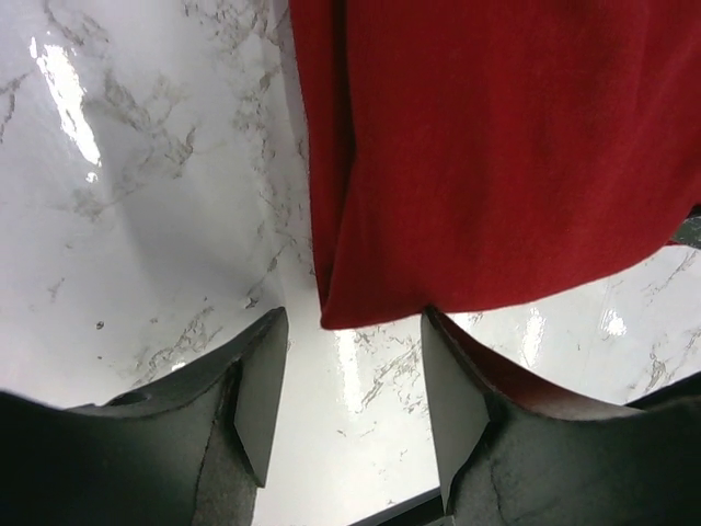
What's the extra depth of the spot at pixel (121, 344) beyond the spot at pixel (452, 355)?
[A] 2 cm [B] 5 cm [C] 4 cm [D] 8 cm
[C]

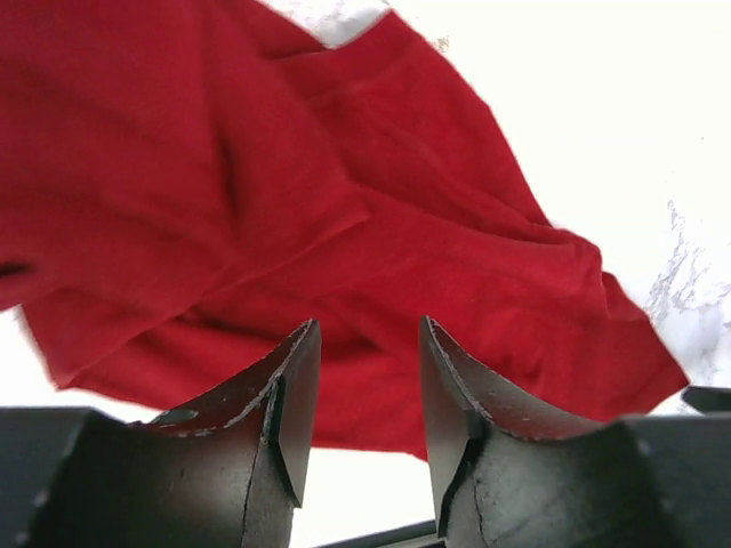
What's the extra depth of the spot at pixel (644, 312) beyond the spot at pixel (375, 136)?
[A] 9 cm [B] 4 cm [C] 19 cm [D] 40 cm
[A]

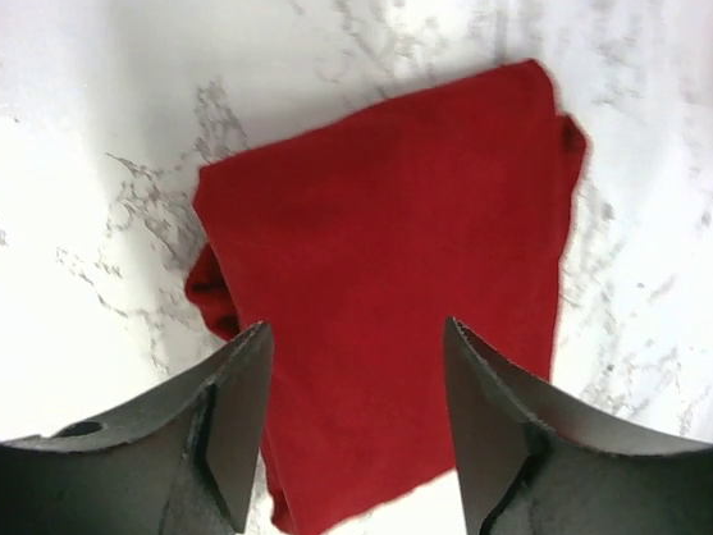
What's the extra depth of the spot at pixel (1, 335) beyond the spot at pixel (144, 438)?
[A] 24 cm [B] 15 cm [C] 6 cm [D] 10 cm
[B]

